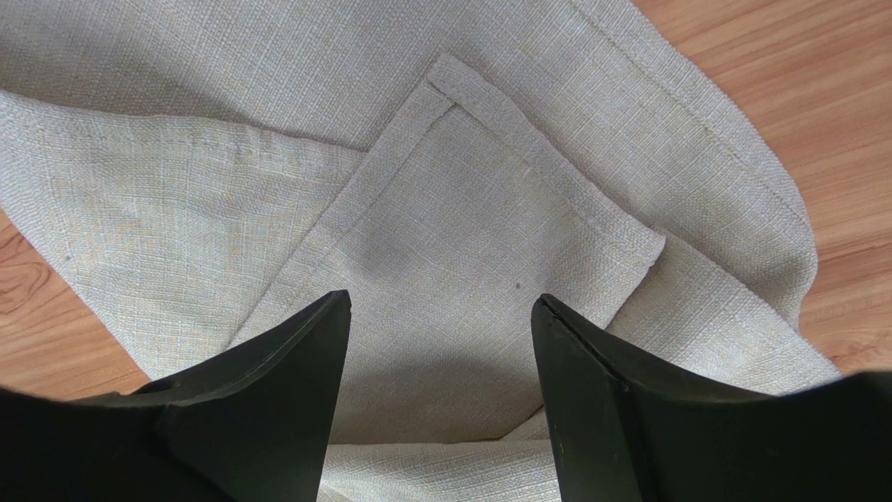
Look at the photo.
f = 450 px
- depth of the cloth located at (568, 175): 15.1 cm
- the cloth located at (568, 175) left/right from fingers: 4.3 cm right
